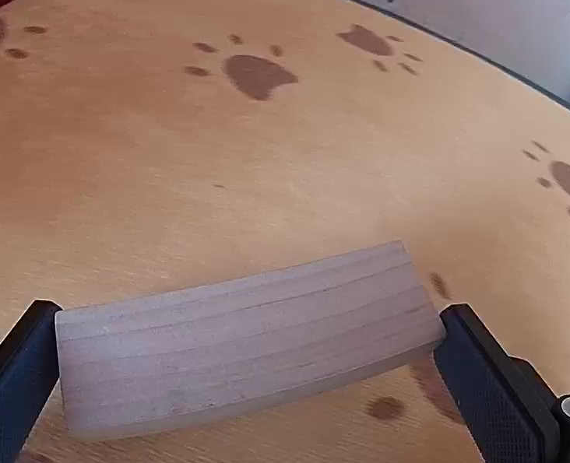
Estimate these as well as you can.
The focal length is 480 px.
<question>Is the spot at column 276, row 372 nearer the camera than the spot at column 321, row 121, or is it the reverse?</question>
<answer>The spot at column 276, row 372.</answer>
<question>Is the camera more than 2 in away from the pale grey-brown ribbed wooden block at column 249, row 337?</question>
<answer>Yes.</answer>
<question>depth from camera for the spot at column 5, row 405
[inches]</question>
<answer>3.0 in.</answer>
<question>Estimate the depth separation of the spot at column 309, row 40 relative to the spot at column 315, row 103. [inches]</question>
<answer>1.8 in.</answer>
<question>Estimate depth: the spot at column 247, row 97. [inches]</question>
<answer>9.0 in.</answer>
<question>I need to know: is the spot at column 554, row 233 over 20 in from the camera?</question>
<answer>No.</answer>
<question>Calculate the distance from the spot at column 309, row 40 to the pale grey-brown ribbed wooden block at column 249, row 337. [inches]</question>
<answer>9.3 in.</answer>
